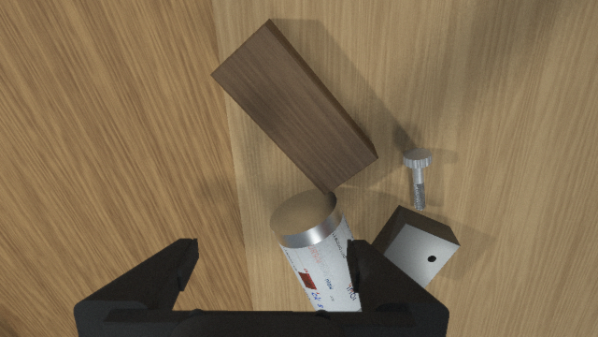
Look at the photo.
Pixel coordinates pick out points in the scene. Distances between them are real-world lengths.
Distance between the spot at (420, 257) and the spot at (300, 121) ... 17.7 cm
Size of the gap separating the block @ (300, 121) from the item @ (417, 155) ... 2.5 cm
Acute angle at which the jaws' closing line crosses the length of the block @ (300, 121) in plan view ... 49°
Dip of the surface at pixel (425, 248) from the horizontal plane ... 0°
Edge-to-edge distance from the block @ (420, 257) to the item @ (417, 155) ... 0.9 cm
